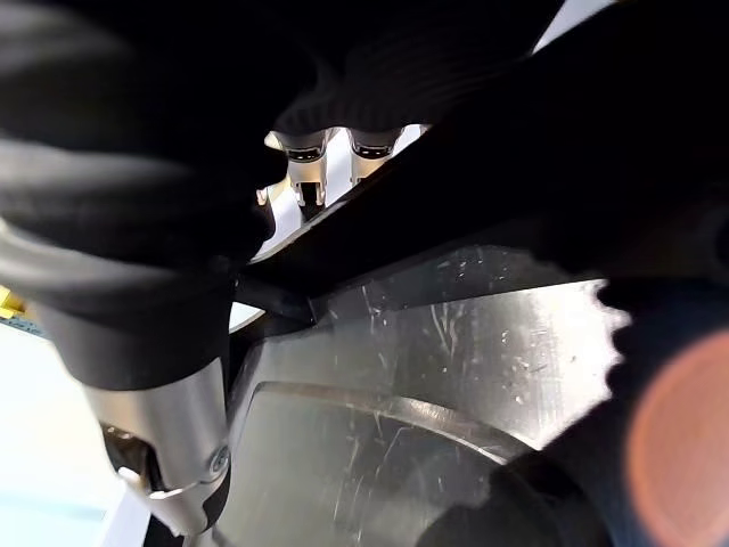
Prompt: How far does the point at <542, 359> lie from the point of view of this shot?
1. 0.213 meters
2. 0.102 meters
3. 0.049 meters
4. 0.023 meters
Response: 2

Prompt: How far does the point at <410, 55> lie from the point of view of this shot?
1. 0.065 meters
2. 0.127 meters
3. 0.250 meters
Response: 1

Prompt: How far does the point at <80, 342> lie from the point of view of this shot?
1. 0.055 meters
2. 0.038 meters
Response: 1

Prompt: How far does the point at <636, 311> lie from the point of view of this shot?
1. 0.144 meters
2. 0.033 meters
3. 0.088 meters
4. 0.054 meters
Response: 3

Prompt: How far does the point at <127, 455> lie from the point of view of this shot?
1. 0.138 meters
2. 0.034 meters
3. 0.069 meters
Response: 3

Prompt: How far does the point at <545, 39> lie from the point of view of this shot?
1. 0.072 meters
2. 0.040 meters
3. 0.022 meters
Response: 1

